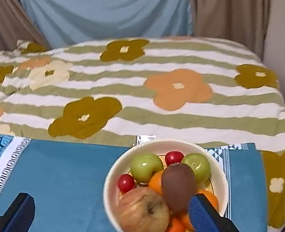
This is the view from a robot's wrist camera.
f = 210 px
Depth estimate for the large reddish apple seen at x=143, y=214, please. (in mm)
Somewhere near 226mm.
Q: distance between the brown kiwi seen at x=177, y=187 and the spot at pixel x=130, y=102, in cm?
Estimated: 58.9cm.
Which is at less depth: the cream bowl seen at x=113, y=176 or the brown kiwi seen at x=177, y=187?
Pretty sure it's the brown kiwi.
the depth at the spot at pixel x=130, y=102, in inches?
It's about 32.2in away.
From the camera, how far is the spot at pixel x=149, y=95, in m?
Estimated at 0.838m.
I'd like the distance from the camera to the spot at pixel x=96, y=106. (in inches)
32.2in or so.
